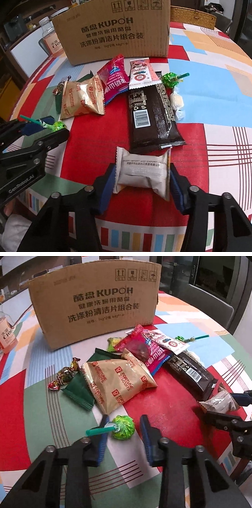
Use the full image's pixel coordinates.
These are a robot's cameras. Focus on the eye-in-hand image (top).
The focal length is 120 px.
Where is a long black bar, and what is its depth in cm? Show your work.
Position in the image: (152, 112)
Opposite edges: (129, 123), (174, 113)
Size in pixels = sqrt((174 - 129)^2 + (123 - 113)^2) = 46 px
Actual size ≈ 5.4 cm
Distance = focal length * actual size / size in pixels = 120 * 5.4 / 46 = 14.1 cm
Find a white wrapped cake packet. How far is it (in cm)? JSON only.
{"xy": [142, 171], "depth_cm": 10.1}
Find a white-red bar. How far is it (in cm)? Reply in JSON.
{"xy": [141, 73], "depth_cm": 14.9}
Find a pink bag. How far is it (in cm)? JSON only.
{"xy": [115, 79], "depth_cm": 14.9}
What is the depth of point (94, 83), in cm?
15.6
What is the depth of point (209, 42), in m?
0.262
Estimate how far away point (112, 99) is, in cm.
15.8
